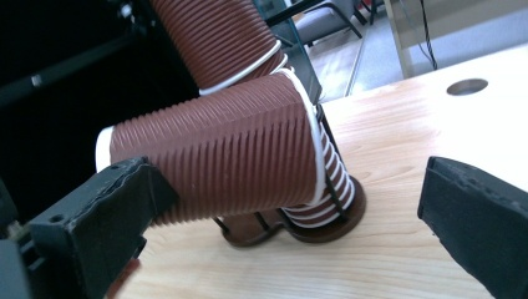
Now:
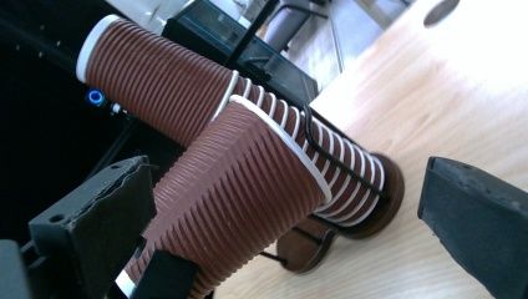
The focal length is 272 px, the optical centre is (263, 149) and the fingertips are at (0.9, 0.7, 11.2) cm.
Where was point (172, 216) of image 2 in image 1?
[179, 142]
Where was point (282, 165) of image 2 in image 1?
[298, 153]
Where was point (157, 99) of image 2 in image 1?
[197, 27]
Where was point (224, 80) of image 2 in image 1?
[267, 44]
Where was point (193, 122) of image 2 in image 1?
[221, 66]
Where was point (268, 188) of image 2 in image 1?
[275, 165]
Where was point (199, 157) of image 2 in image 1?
[230, 105]
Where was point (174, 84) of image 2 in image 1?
[221, 22]
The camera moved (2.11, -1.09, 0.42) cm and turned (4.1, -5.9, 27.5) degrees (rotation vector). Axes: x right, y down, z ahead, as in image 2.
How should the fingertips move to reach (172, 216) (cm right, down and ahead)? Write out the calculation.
Match in image 1: (179, 142)
Lens distortion: small
Corrected for the turn = (179, 142) rotated by (-4.1, 5.9, -27.5) degrees = (218, 193)
Parallax in x = 218 − 172 = 46 px
Pixels from centre = 218 − 263 = -45 px
Depth = (focal length × move right − pixels from centre × move ahead) / parallax = (272 × 2.11 − (-45) × 0.42) / 46 = (573.92 − (-18.9)) / 46 = 592.82 / 46 = 12.9 cm
Right of the camera = (x − centre x) × depth / focal length = (172 − 263) × 12.9 / 272 = -4.3 cm
Down from the camera = (y − centre y) × depth / focal length = (216 − 149) × 12.9 / 272 = 3.2 cm
Offset = (right, down, depth) − fingertips = (-4.3, 3.2, 12.9) − (0.9, 0.7, 11.2) = (-5.2, 2.5, 1.7) cm
Between the fingers? no
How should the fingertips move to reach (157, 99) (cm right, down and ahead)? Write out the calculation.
Match in image 1: (197, 27)
Lens distortion: small
Corrected for the turn = (197, 27) rotated by (-4.1, 5.9, -27.5) degrees = (185, 87)
Parallax in x = 185 − 157 = 28 px
Pixels from centre = 185 − 263 = -78 px
Depth = (focal length × move right − pixels from centre × move ahead) / parallax = (272 × 2.11 − (-78) × 0.42) / 28 = (573.92 − (-32.76)) / 28 = 606.68 / 28 = 21.7 cm
Right of the camera = (x − centre x) × depth / focal length = (157 − 263) × 21.7 / 272 = -8.5 cm
Down from the camera = (y − centre y) × depth / focal length = (99 − 149) × 21.7 / 272 = -4.0 cm
Offset = (right, down, depth) − fingertips = (-8.5, -4.0, 21.7) − (0.9, 0.7, 11.2) = (-9.4, -4.7, 10.5) cm
Between the fingers? no
